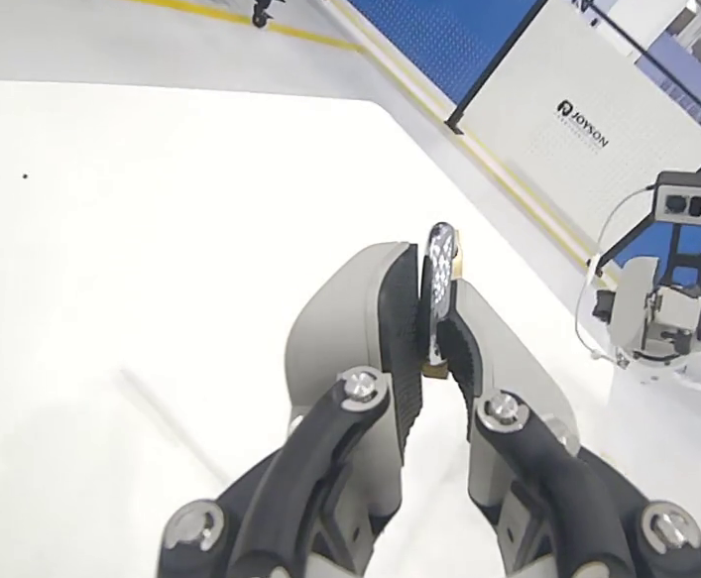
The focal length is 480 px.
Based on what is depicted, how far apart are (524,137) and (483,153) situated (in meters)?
0.337

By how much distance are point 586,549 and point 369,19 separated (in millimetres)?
3697

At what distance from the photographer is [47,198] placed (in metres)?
0.340

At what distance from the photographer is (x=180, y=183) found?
41.7 cm

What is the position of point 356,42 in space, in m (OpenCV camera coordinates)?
(0.035, -1.680, 3.245)

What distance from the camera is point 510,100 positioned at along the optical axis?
2.913 m

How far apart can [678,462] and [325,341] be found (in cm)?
251.7

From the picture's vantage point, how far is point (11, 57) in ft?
4.729

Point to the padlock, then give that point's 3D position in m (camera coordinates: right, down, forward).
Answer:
(444, 261), at (0.025, -0.007, 0.124)

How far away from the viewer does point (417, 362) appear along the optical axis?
0.122 m

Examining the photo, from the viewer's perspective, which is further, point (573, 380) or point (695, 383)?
point (573, 380)

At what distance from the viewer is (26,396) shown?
10.23 inches

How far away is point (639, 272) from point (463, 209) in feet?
1.537

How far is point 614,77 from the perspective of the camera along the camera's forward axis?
2513 millimetres

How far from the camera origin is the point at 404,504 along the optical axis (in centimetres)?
33.3

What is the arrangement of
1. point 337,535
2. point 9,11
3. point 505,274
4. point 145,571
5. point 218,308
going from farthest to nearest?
point 9,11, point 505,274, point 218,308, point 145,571, point 337,535

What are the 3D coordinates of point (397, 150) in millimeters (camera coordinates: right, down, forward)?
(70, -209, 714)

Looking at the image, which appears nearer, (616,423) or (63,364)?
(63,364)
